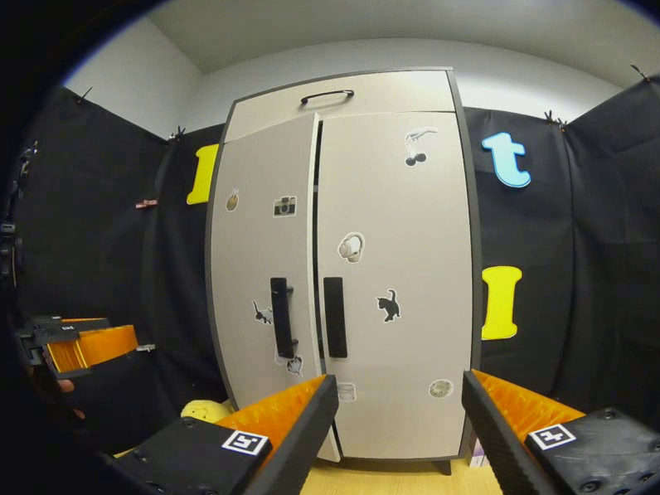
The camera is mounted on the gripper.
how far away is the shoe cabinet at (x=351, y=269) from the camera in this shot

0.410 m

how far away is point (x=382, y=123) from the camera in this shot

0.427 m

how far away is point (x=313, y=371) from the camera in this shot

0.381 m

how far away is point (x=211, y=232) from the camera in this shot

0.491 m

